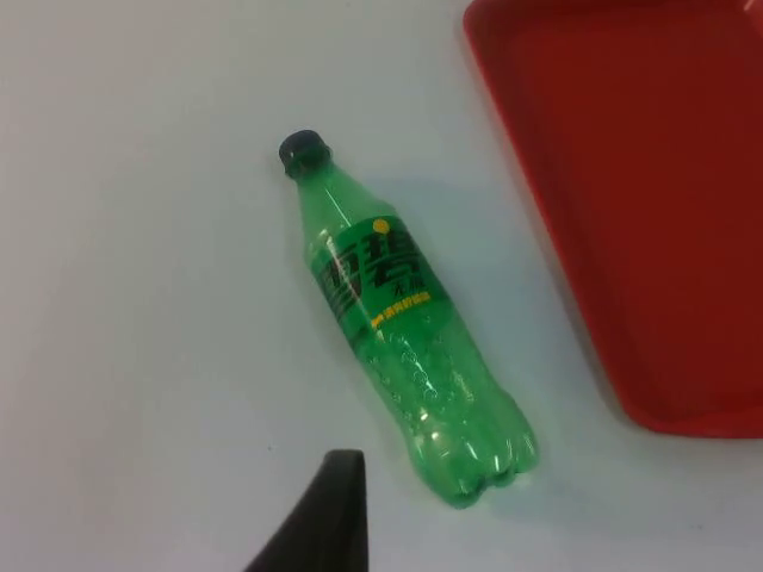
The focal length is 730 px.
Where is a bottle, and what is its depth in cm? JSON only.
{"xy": [467, 434], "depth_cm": 37.0}
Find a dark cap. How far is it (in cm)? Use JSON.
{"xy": [303, 151], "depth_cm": 44.7}
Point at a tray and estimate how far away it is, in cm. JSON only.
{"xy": [628, 100], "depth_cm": 53.6}
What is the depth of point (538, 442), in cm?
41.5
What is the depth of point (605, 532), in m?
0.40
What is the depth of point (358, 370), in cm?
42.3
